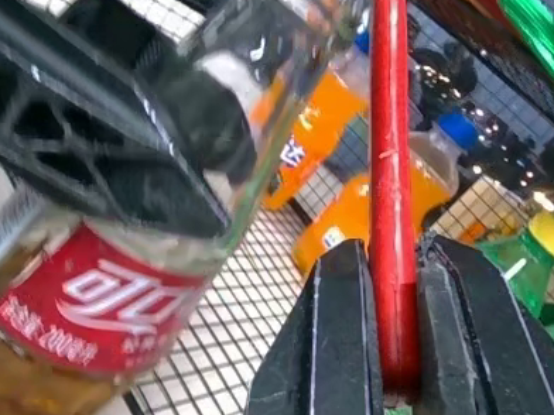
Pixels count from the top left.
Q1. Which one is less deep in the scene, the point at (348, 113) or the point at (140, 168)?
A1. The point at (140, 168).

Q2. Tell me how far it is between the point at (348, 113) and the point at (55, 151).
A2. Around 0.33 metres.

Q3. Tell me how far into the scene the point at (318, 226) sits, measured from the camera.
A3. Around 0.40 metres.

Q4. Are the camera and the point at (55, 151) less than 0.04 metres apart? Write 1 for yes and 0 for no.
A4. 0

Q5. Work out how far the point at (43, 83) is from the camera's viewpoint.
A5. Around 0.10 metres.

